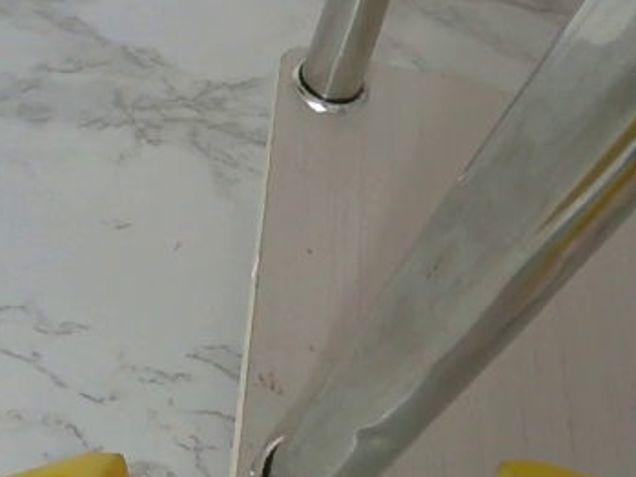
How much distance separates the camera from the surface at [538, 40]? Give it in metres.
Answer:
around 0.455 m
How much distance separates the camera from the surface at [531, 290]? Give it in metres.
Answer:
around 0.090 m
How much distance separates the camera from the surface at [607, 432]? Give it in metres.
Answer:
around 0.232 m
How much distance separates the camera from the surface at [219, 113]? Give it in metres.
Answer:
around 0.356 m
